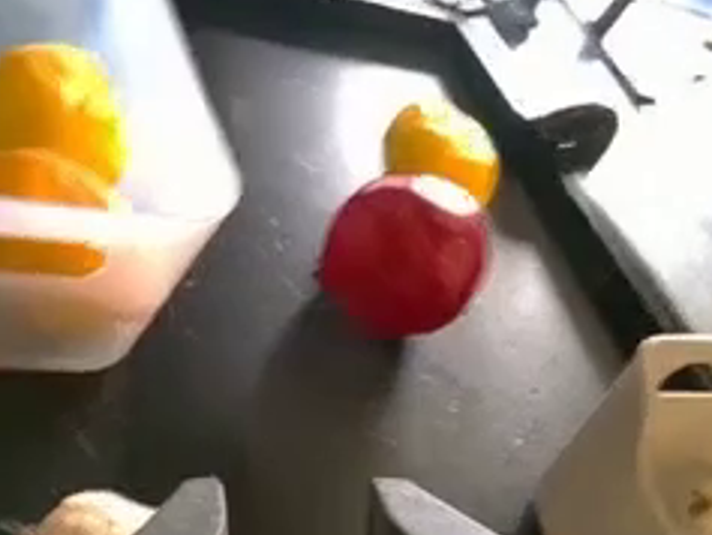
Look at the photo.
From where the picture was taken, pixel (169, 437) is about 33.6 centimeters away.
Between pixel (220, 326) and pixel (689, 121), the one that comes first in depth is pixel (220, 326).
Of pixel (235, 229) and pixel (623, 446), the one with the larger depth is pixel (235, 229).
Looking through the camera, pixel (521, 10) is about 315.6 centimeters away.
